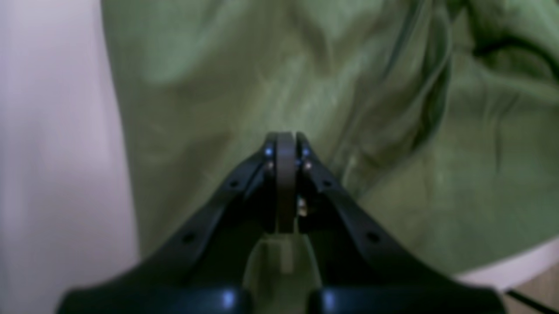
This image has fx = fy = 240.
- Could you estimate how far the t-shirt at (280, 78) is from the camera?
- 148 mm
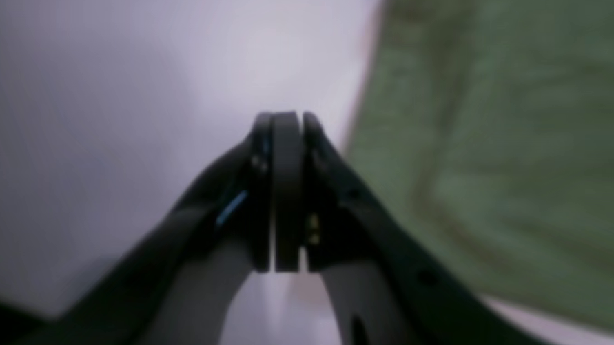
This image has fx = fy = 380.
- Could you estimate how far the shirt at (544, 111) is from the camera?
- 165 mm
